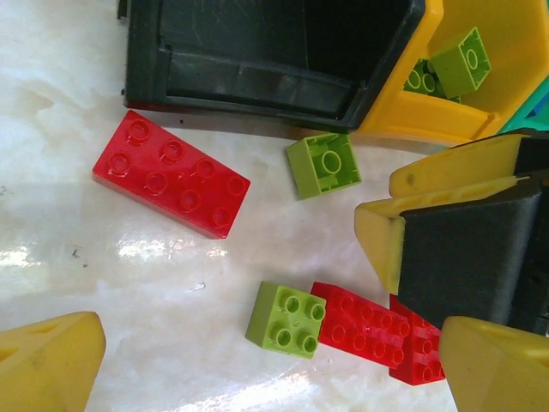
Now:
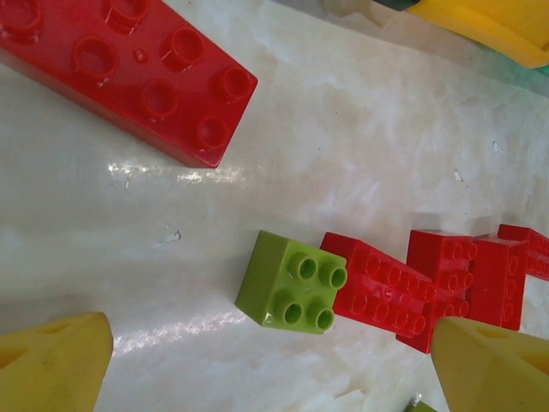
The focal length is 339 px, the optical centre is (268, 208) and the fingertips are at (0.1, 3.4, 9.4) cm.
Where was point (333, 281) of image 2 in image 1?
[314, 315]
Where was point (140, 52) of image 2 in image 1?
[179, 176]
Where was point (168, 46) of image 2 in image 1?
[194, 170]
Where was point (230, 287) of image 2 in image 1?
[241, 323]
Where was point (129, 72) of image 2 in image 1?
[173, 187]
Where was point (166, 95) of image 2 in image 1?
[194, 197]
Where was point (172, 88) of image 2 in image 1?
[197, 193]
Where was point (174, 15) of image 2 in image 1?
[198, 153]
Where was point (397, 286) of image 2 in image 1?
[371, 321]
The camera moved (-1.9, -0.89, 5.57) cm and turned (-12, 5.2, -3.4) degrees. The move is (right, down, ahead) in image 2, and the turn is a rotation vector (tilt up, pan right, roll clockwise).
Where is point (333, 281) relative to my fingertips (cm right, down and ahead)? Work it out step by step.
In image 1: (314, 315)
Lens distortion: small
With the camera's turn undone = (314, 315) rotated by (12, -5.2, 3.4) degrees = (278, 242)
Disparity in x = 278 - 333 = -55 px
Pixels from centre = 278 - 268 = 10 px
Depth = (focal length * move right - pixels from centre * move ahead) / disparity = (339 * (-1.9) - 10 * 5.57) / (-55) = (-644.1 - 55.7) / (-55) = -699.8 / (-55) = 12.7 cm
Right of the camera = (x - centre x) * depth / focal length = (333 - 268) * 12.7 / 339 = 2.4 cm
Down from the camera = (y - centre y) * depth / focal length = (281 - 208) * 12.7 / 339 = 2.7 cm
Offset = (right, down, depth) - fingertips = (2.4, 2.7, 12.7) - (0.1, 3.4, 9.4) = (2.3, -0.7, 3.3) cm
Is that point where the fingertips would close? no
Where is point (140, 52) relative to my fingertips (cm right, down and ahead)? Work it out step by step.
In image 1: (179, 176)
Lens distortion: small
With the camera's turn undone = (179, 176) rotated by (12, -5.2, 3.4) degrees = (145, 93)
Disparity in y = 93 - 52 = 41 px
Pixels from centre = 93 - 208 = -115 px
Depth = (focal length * move down - pixels from centre * move ahead) / disparity = (339 * (-0.89) - (-115) * 5.57) / 41 = (-301.71 - (-640.55)) / 41 = 338.84 / 41 = 8.3 cm
Right of the camera = (x - centre x) * depth / focal length = (140 - 268) * 8.3 / 339 = -3.1 cm
Down from the camera = (y - centre y) * depth / focal length = (52 - 208) * 8.3 / 339 = -3.8 cm
Offset = (right, down, depth) - fingertips = (-3.1, -3.8, 8.3) - (0.1, 3.4, 9.4) = (-3.2, -7.2, -1.1) cm
Is that point where the fingertips would close? no
